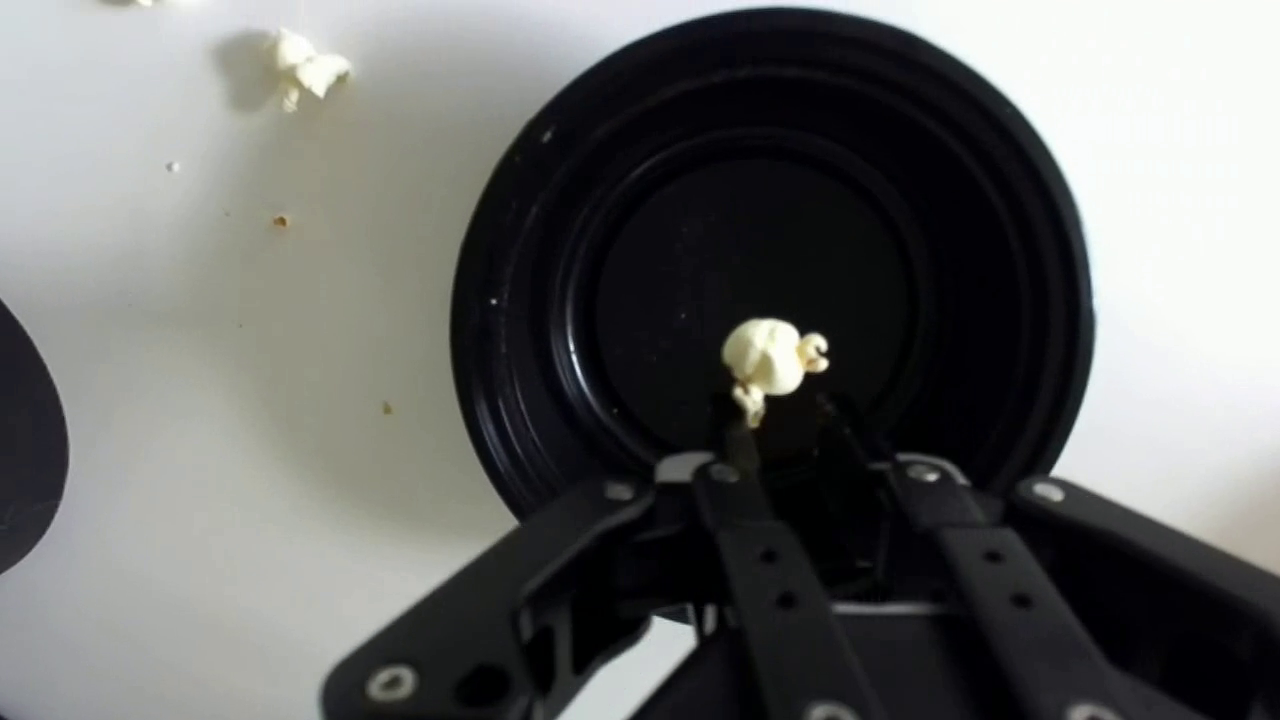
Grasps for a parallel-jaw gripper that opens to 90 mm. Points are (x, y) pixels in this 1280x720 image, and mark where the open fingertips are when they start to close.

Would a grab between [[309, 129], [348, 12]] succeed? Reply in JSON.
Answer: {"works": true}

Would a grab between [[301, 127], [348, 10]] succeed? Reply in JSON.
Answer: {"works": true}

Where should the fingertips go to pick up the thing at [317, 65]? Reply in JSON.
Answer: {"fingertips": [[305, 133], [337, 2]]}

